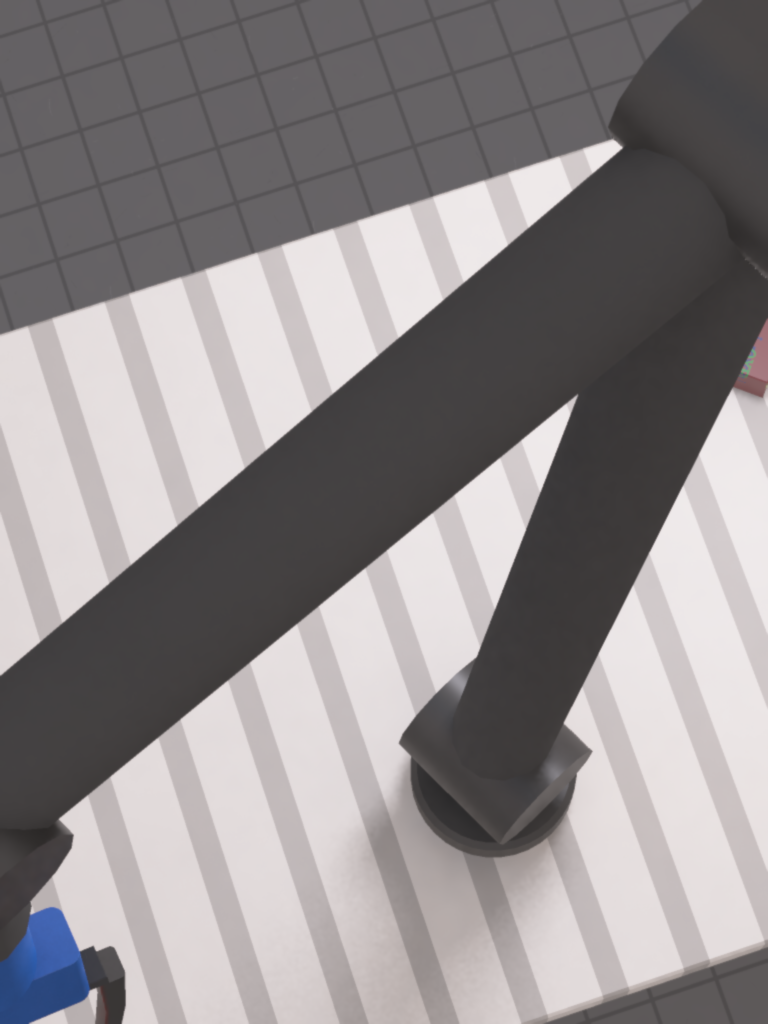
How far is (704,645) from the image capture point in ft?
5.795

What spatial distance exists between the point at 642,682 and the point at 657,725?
0.092ft

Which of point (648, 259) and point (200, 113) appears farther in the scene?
point (200, 113)

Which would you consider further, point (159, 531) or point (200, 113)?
point (200, 113)

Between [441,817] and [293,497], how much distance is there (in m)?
0.690

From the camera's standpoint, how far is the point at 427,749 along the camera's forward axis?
64.42 inches

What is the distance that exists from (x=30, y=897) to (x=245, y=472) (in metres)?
0.214

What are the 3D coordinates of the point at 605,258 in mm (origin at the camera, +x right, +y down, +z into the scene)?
(76, -88, 998)

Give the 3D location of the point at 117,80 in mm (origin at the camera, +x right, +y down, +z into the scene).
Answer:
(-253, -409, 2744)

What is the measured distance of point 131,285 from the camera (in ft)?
8.821

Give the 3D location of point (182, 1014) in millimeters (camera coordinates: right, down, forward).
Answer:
(-119, 298, 1713)

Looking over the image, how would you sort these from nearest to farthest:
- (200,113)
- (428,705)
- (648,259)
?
(648,259) < (428,705) < (200,113)

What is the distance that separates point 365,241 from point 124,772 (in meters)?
0.371

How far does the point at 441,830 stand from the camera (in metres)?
1.707

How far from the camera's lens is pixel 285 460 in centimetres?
105.0

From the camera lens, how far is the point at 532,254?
39.87 inches

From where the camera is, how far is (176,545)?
3.507 ft

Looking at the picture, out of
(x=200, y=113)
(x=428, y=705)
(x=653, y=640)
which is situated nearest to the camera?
(x=428, y=705)

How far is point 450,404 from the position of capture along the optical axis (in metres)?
1.022

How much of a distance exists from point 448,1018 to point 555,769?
190 mm

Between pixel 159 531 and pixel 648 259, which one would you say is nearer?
pixel 648 259

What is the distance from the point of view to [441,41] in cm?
274.8

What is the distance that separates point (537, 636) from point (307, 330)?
46.8 cm
